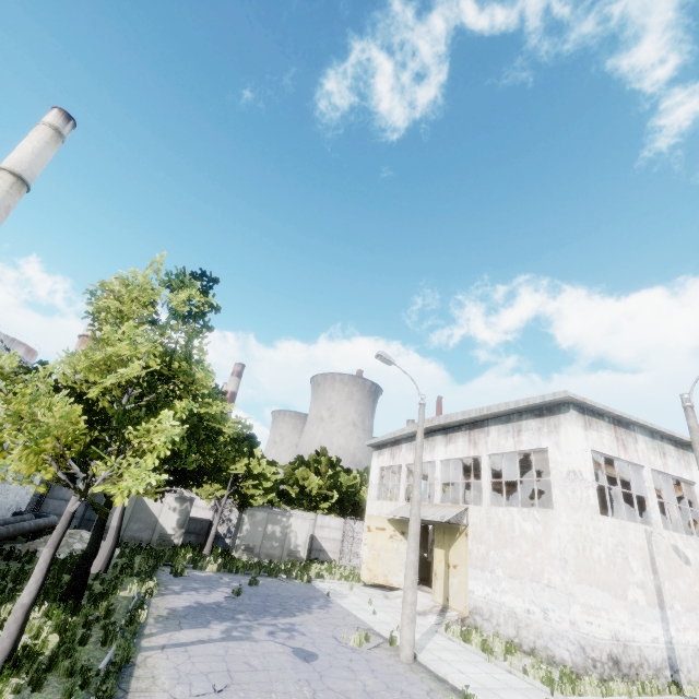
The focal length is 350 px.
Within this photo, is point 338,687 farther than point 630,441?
No

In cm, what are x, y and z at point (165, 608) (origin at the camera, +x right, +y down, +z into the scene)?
(-643, 907, 1222)

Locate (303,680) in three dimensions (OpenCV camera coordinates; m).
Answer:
(-1.15, 8.25, 8.70)

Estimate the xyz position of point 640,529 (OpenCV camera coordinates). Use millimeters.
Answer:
(12219, 7542, 14672)

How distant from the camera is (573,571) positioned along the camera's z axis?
13.3 m

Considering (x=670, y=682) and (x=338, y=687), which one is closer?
(x=338, y=687)

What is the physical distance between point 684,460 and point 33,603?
2584cm

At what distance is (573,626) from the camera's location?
12.8 metres

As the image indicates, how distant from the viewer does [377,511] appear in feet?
89.7

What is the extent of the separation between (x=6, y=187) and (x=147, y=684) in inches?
1444

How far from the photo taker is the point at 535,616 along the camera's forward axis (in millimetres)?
14070

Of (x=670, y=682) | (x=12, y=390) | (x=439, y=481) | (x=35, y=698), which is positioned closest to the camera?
(x=35, y=698)

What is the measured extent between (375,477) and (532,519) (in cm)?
1539

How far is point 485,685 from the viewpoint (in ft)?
33.8

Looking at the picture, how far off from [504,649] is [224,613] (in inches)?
430

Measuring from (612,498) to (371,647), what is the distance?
3816 centimetres

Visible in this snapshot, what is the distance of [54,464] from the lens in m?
8.09

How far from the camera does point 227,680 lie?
8.09m

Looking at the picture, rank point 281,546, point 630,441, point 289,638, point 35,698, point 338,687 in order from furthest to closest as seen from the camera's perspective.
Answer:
point 281,546, point 630,441, point 289,638, point 338,687, point 35,698

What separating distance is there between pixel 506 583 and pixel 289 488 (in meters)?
21.5

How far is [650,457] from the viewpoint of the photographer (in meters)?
16.7

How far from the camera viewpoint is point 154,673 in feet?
25.9

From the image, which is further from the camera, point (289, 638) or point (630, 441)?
point (630, 441)
